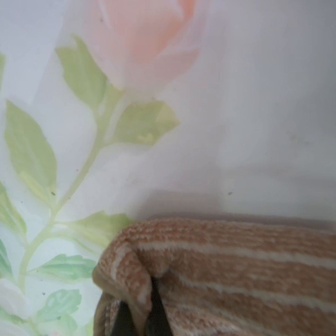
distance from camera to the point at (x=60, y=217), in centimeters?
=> 9.8 cm
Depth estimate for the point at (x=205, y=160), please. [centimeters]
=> 8.2 cm
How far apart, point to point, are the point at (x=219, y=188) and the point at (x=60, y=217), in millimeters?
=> 85 mm
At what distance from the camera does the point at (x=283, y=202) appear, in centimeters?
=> 8.8 cm
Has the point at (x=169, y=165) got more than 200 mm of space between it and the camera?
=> no
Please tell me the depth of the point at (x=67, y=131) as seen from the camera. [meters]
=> 0.079 m
